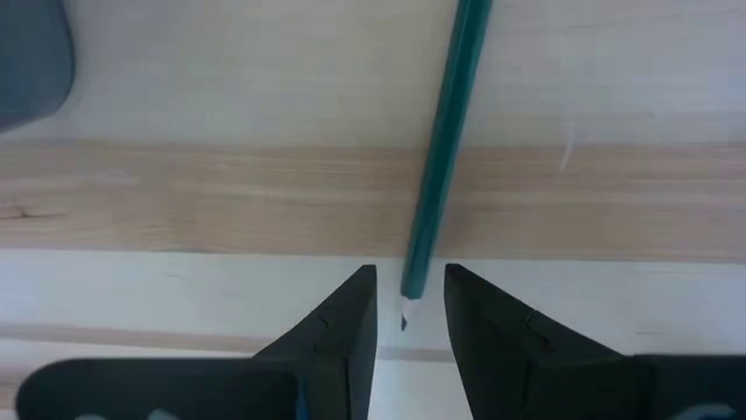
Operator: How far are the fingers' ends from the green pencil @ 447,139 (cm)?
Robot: Right now, the green pencil @ 447,139 is 4.0 cm from the gripper tips.
